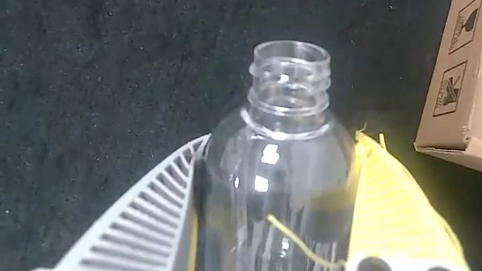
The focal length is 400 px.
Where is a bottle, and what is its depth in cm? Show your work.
Position in the image: (278, 154)
Endpoints: (207, 174), (357, 174)
Apparent size = 357 - 207 = 150 px
Actual size: about 4.1 cm
Depth = focal length * actual size / apparent size = 400 * 4.1 / 150 = 10.9 cm
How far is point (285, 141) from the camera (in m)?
0.105
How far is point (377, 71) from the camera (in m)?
0.200
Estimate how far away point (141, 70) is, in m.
0.196
